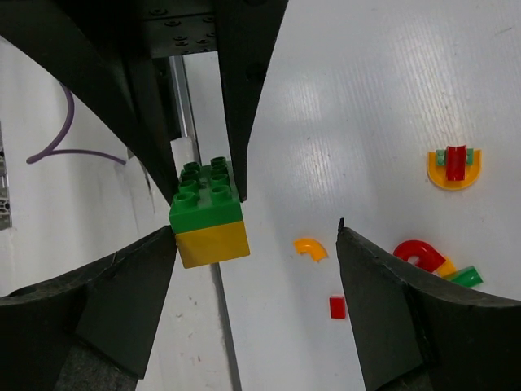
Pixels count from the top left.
**Which arrow key, left or right, moves a cursor on this image from the yellow curved lego at (304, 246) toward the green brick at (207, 201)?
[A] right
[B] left**
[B] left

**Sorting items by how far they are from the camera, farthest first, does the green brick at (207, 201) come after the yellow curved lego at (304, 246)?
[A] no
[B] yes**
[B] yes

**For an observer way out past the yellow curved lego at (304, 246) and the yellow brick at (212, 244), facing the camera, which would be the foreground object, the yellow curved lego at (304, 246) or the yellow brick at (212, 244)?
[A] the yellow brick
[B] the yellow curved lego**
[B] the yellow curved lego

